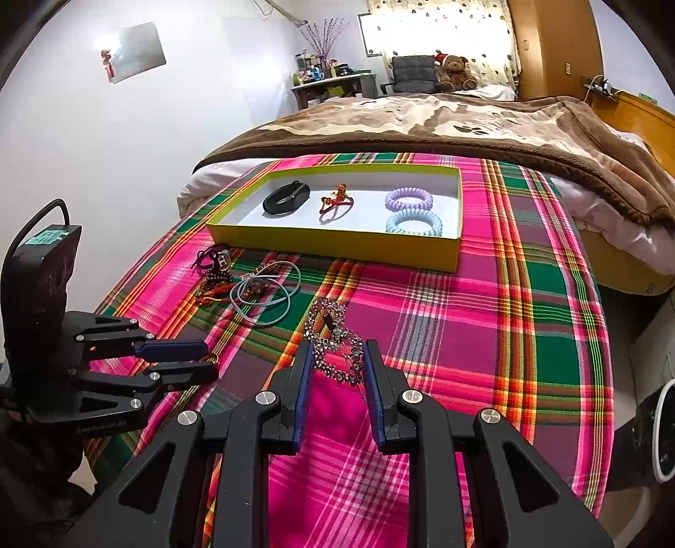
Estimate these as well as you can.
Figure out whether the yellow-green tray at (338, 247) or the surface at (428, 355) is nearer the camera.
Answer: the surface at (428, 355)
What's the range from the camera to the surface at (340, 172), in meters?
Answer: 0.330 m
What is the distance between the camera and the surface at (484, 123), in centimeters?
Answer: 77.2 cm
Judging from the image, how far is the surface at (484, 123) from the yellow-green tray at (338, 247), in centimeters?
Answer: 101.9 cm
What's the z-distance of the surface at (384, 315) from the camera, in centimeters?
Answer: 18.2 cm
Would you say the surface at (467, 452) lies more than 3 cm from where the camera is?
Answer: yes
